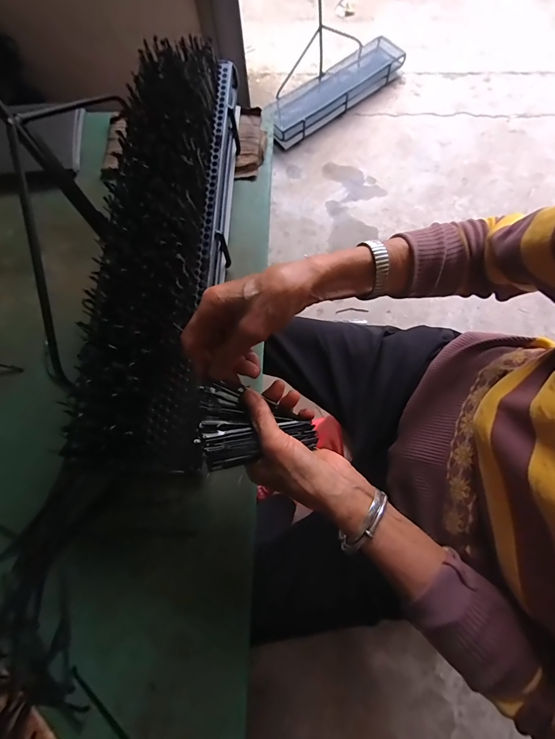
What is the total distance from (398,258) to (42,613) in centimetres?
56.3

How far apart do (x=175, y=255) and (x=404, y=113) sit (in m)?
1.55

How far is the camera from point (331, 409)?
0.58 meters

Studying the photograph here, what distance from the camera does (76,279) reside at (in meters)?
0.56

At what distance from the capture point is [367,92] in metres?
1.45

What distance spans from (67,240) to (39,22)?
120.1 centimetres

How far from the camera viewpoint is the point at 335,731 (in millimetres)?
818

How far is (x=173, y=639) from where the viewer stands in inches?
16.17

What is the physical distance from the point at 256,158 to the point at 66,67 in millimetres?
1236

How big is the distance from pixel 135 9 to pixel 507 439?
1.68 meters

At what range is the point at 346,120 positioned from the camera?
145.9 centimetres

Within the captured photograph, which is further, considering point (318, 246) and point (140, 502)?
point (318, 246)

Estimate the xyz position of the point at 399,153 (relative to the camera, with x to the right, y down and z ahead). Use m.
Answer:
(0.486, -0.860, 1.417)

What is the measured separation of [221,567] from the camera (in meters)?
0.43

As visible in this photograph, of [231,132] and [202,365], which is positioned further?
[231,132]

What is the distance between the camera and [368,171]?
1374 mm

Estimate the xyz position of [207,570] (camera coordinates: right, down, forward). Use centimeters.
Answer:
(-8.5, 24.7, 43.1)

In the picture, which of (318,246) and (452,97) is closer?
(318,246)

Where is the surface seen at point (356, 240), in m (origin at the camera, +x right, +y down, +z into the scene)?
(0.284, -0.463, 1.274)

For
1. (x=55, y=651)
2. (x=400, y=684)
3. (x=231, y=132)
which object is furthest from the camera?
(x=400, y=684)

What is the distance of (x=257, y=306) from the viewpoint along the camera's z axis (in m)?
0.30

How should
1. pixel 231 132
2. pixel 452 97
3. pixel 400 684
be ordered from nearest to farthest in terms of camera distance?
pixel 231 132 → pixel 400 684 → pixel 452 97

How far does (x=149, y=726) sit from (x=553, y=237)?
2.003 ft
